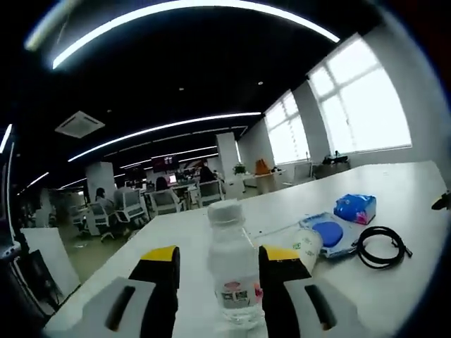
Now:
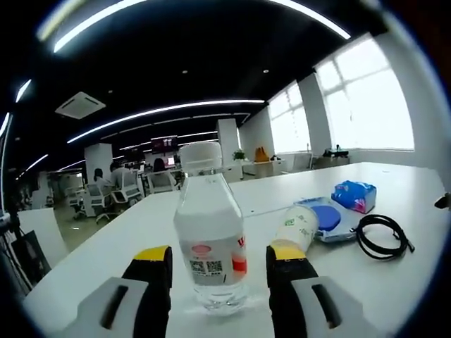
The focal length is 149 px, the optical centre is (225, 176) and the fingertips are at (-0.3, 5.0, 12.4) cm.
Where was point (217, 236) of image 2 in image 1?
[244, 273]
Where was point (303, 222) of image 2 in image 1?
[308, 245]
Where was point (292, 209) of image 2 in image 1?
[298, 232]
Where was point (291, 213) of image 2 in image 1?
[297, 237]
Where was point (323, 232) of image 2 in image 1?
[327, 249]
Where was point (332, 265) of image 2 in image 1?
[336, 278]
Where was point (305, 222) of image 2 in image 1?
[310, 244]
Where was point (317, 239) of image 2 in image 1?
[321, 255]
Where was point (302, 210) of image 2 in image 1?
[307, 232]
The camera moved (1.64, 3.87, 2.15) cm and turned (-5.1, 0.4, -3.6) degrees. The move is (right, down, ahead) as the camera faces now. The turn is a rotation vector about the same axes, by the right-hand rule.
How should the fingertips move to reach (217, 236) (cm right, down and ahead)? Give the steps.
Match in image 1: (244, 273)
Lens distortion: too large to triangulate
Depth ≈ 10.3 cm
Right of the camera ≈ -0.5 cm
Down from the camera ≈ 4.4 cm
From the fingertips = (right, down, depth) - fingertips = (-0.5, 4.4, 10.3) - (-0.3, 5.0, 12.4) = (-0.2, -0.6, -2.1) cm
Would closing now pinch that exact spot? yes
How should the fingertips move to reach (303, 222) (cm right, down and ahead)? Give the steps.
Match in image 1: (308, 245)
Lens distortion: too large to triangulate
Depth ≈ 20.2 cm
Right of the camera ≈ 12.2 cm
Down from the camera ≈ 7.2 cm
From the fingertips = (right, down, depth) - fingertips = (12.2, 7.2, 20.2) - (-0.3, 5.0, 12.4) = (12.5, 2.2, 7.8) cm
Would closing now pinch that exact spot? no
